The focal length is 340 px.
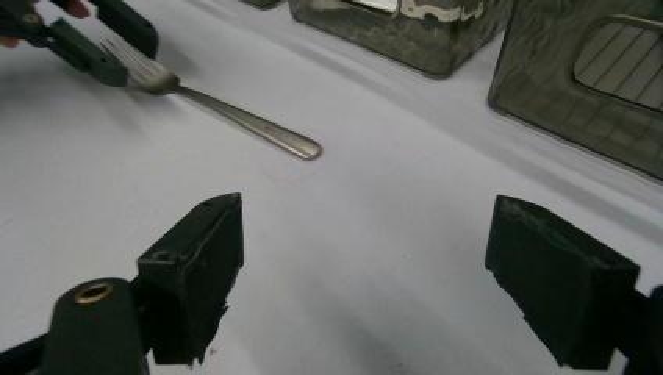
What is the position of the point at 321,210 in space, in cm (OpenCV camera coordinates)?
(-0.5, 1.1, 16.3)

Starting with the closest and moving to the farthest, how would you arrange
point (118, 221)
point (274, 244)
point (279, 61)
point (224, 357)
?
point (224, 357)
point (274, 244)
point (118, 221)
point (279, 61)

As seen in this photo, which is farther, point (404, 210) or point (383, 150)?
point (383, 150)

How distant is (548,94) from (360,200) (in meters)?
0.102

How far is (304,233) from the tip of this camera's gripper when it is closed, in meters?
0.052

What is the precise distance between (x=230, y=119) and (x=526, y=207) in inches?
6.95

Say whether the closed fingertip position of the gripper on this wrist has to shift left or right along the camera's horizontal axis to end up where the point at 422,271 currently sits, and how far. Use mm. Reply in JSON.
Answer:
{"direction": "right", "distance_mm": 29}

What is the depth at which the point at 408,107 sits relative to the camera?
0.198 m

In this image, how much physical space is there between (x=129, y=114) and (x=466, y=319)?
0.787 feet

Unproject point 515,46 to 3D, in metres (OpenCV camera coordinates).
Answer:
(0.086, -0.066, 0.158)

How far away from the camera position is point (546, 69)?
0.154 m

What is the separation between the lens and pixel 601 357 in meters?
0.067

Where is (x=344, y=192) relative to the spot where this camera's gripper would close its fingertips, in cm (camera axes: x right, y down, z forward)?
(-0.2, -0.4, 5.5)

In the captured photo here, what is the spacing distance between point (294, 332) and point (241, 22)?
0.861 ft

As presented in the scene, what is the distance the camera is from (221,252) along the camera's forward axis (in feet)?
0.260

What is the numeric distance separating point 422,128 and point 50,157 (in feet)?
0.765

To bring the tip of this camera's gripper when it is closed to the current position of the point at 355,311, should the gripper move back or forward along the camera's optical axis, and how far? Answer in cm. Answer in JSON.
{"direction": "forward", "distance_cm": 2.0}

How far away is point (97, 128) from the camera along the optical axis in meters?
0.229

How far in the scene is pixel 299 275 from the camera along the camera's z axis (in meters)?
0.145

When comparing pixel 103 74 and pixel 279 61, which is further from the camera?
pixel 279 61

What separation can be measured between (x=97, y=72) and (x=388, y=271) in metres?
0.201

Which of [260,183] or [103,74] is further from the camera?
[103,74]

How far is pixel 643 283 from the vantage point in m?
0.107

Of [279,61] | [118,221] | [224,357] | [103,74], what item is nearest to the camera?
[224,357]

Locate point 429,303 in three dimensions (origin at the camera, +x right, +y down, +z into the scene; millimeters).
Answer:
(38, 45, 130)

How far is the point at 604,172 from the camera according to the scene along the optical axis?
0.155m

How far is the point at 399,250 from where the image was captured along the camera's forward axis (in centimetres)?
14.5
